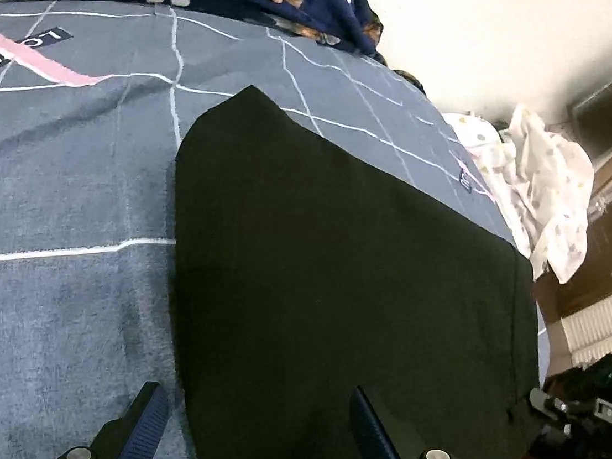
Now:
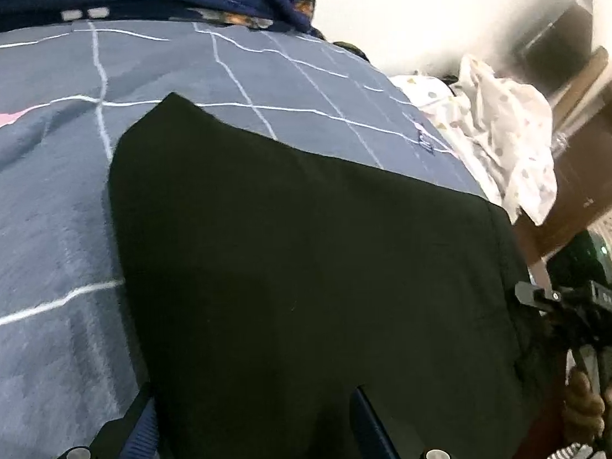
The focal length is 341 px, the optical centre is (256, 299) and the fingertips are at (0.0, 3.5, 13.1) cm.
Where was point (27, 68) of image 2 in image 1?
[109, 39]
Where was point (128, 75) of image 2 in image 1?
[202, 65]
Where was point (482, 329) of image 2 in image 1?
[484, 368]
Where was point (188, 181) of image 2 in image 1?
[249, 168]
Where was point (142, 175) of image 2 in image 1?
[209, 155]
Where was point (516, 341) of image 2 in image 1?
[512, 387]
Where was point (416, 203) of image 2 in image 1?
[447, 233]
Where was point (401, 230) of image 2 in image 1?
[430, 253]
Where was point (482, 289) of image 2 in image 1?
[491, 331]
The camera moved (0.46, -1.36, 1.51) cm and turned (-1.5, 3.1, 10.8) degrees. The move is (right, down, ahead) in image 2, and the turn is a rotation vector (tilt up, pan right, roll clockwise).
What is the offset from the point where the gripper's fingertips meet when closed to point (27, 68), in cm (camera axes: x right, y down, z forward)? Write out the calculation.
In image 1: (109, 39)
Lens distortion: too large to triangulate
Estimated depth ≈ 15.7 cm
Right of the camera ≈ -16.1 cm
Down from the camera ≈ -16.3 cm
From the fingertips = (right, down, depth) − fingertips = (-16.1, -16.3, 15.7) − (0.0, 3.5, 13.1) = (-16.1, -19.8, 2.6) cm
If I closed now, would that point be between the fingertips? no
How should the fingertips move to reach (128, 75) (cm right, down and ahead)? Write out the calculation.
In image 1: (202, 65)
Lens distortion: too large to triangulate
Estimated depth ≈ 19.4 cm
Right of the camera ≈ -9.2 cm
Down from the camera ≈ -16.1 cm
From the fingertips = (right, down, depth) − fingertips = (-9.2, -16.1, 19.4) − (0.0, 3.5, 13.1) = (-9.2, -19.6, 6.3) cm
If I closed now, would that point be between the fingertips? no
